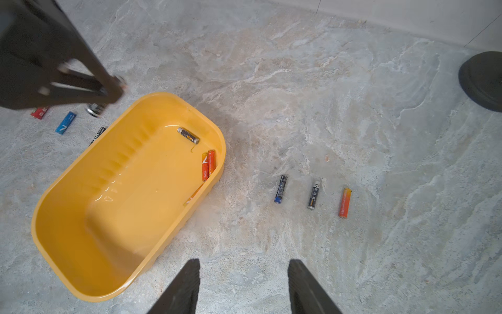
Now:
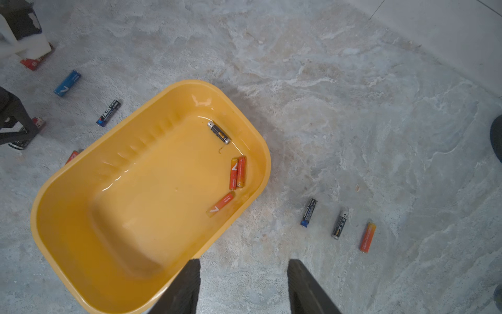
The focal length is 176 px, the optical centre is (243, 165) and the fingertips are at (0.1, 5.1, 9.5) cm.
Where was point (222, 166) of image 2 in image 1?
[194, 162]
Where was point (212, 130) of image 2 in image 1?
[182, 134]
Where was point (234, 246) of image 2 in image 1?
[214, 233]
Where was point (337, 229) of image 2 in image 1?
[311, 200]
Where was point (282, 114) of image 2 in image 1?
[244, 108]
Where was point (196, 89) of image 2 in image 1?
[159, 101]
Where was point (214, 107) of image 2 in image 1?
[179, 113]
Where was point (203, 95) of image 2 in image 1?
[167, 104]
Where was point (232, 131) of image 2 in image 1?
[200, 131]
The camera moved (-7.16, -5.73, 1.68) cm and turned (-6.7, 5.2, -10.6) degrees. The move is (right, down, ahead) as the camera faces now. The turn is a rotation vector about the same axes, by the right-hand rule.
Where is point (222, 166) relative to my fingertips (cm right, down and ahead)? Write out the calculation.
In image 1: (194, 162)
Lens distortion: small
With the camera's turn undone = (194, 162) rotated by (6.7, -5.2, 10.6) degrees = (179, 130)
Shift in x = 179 − 222 = -43 px
Pixels from centre = 179 − 243 = -64 px
Depth = (focal length × move right − pixels from centre × move ahead) / shift = (176 × (-7.16) − (-64) × 1.68) / (-43) = (-1260.16 − (-107.52)) / (-43) = -1152.64 / (-43) = 26.8 cm
Right of the camera = (x − centre x) × depth / focal length = (222 − 243) × 26.8 / 176 = -3.2 cm
Down from the camera = (y − centre y) × depth / focal length = (166 − 165) × 26.8 / 176 = 0.2 cm
Offset = (right, down, depth) − fingertips = (-3.2, 0.2, 26.8) − (0.1, 5.1, 9.5) = (-3.3, -4.9, 17.3) cm
Between the fingers? no
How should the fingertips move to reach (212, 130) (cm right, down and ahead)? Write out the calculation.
In image 1: (182, 134)
Lens distortion: small
With the camera's turn undone = (182, 134) rotated by (6.7, -5.2, 10.6) degrees = (171, 98)
Shift in x = 171 − 212 = -41 px
Pixels from centre = 171 − 243 = -72 px
Depth = (focal length × move right − pixels from centre × move ahead) / shift = (176 × (-7.16) − (-72) × 1.68) / (-41) = (-1260.16 − (-120.96)) / (-41) = -1139.2 / (-41) = 27.8 cm
Right of the camera ≈ -4.9 cm
Down from the camera ≈ -5.1 cm
Offset = (right, down, depth) − fingertips = (-4.9, -5.1, 27.8) − (0.1, 5.1, 9.5) = (-5.0, -10.2, 18.3) cm
Between the fingers? no
